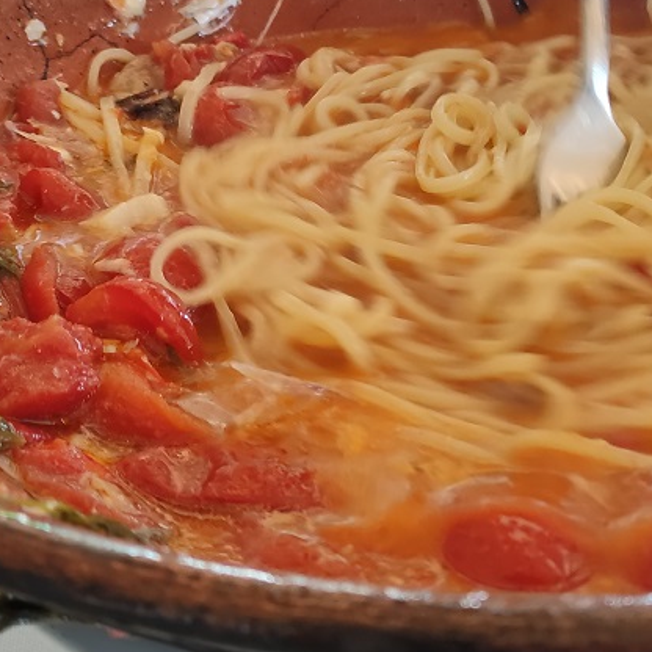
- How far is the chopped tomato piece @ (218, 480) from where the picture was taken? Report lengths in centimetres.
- 29.0cm
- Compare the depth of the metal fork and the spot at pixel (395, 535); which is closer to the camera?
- The spot at pixel (395, 535)
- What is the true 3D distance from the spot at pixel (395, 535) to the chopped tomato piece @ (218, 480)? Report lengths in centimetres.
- 3.4cm
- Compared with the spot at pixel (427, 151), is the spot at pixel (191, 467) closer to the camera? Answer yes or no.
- Yes
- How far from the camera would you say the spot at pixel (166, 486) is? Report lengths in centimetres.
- 28.9cm
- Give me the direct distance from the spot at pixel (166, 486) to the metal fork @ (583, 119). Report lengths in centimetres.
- 15.7cm
